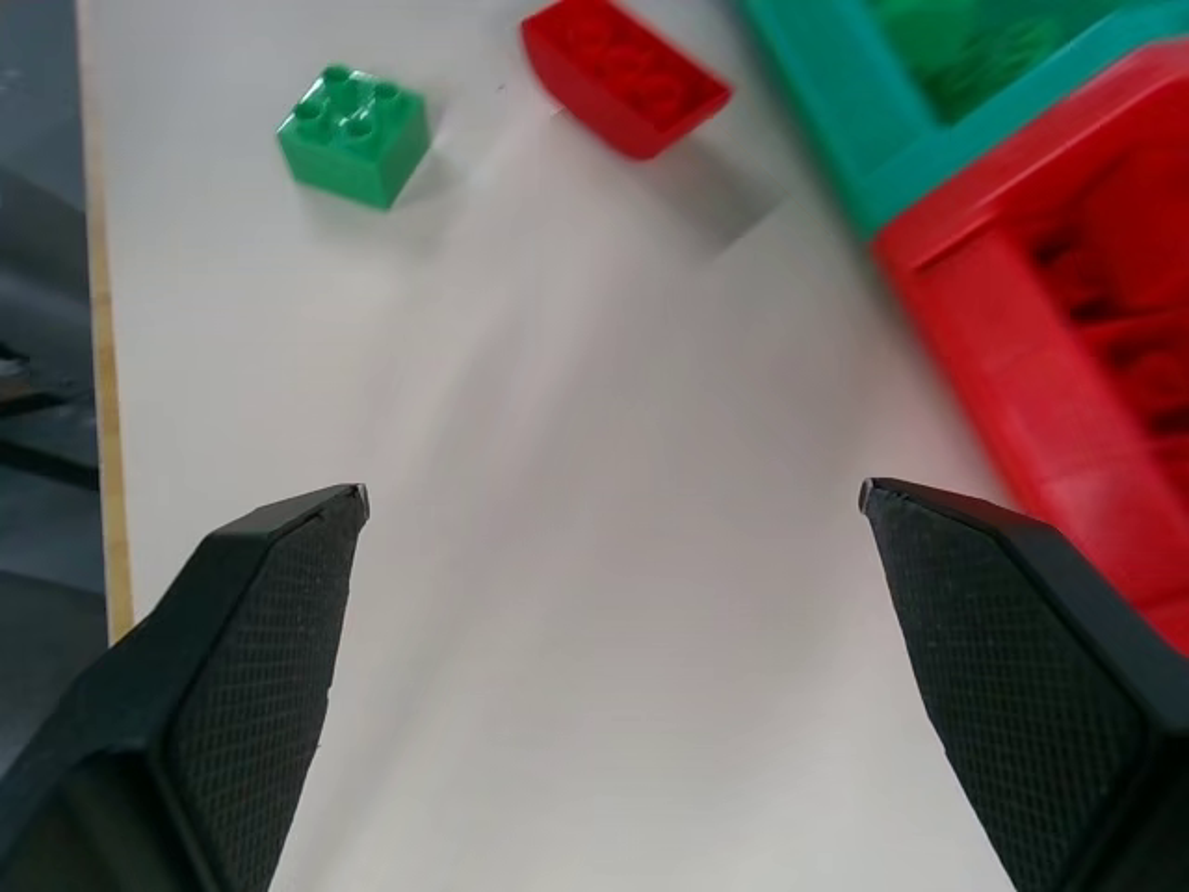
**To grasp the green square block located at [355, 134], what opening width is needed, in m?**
The real width of the green square block located at [355, 134] is roughly 0.040m.

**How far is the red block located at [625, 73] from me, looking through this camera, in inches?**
The depth of the red block located at [625, 73] is 8.8in.

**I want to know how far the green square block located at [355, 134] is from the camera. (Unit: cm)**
The estimated depth of the green square block located at [355, 134] from the camera is 21.3cm.

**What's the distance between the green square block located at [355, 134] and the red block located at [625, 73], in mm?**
The real-world distance between the green square block located at [355, 134] and the red block located at [625, 73] is approximately 84mm.

